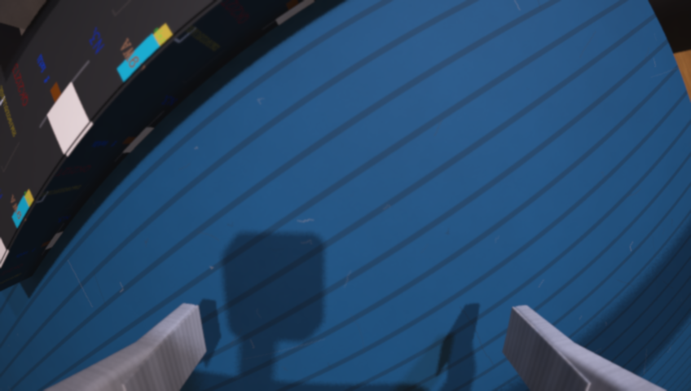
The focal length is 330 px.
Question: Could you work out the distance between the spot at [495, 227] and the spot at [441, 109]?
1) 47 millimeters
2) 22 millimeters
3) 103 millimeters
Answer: 1

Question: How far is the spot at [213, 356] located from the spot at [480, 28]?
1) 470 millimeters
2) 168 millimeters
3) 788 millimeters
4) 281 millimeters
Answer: 2

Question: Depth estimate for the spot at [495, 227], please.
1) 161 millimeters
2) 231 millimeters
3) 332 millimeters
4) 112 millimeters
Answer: 4

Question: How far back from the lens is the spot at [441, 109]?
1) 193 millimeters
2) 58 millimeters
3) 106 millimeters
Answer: 3

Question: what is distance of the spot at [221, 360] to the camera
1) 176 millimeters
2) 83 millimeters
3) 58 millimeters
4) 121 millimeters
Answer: 4

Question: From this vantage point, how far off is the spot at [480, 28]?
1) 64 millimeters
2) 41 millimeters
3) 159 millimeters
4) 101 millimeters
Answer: 4

